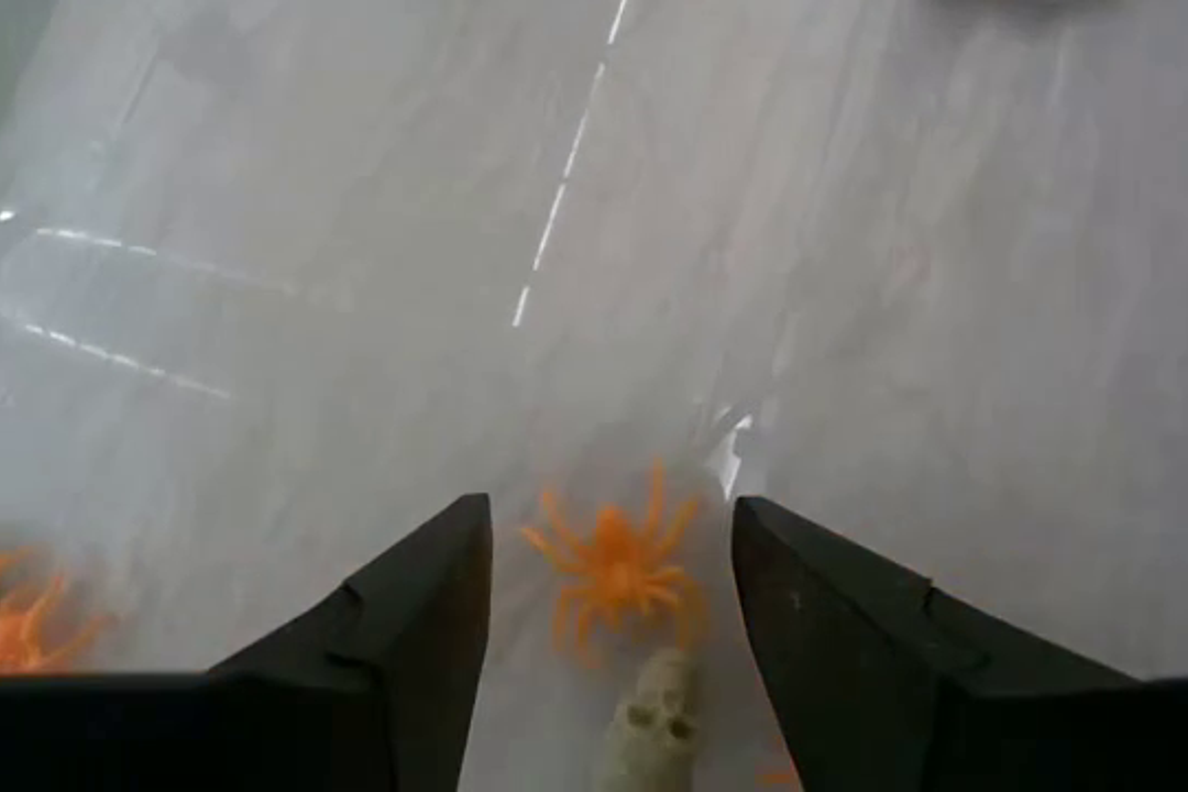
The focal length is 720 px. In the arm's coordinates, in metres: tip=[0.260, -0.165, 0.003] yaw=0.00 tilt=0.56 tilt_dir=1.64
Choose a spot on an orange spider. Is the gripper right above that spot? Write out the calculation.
Orange spider: pixel (610, 562)
Where the gripper would land: (613, 528)
Error right in the image: about -0.001 m
Error up in the image: about -0.005 m
Image right, in the arm's axes = (cos(yaw), sin(yaw)) = (cos(0.00), sin(0.00)) = (1.000, 0.000)
Image up, in the arm's axes = (-sin(yaw), cos(yaw)) = (0.000, 1.000)
Move = error right * image right + error up * image up = -0.001 * (1.000, 0.000) + (-0.005) * (0.000, 1.000) = (-0.001, -0.005) m
Goal = tip + move = (0.260, -0.165) + (-0.001, -0.005) = (0.259, -0.170) m
Length of the move = sqrt((-0.001)^2 + (-0.005)^2) = 0.005 m
Lined up (within 0.02 m)? 0.005 < 0.02, so yes
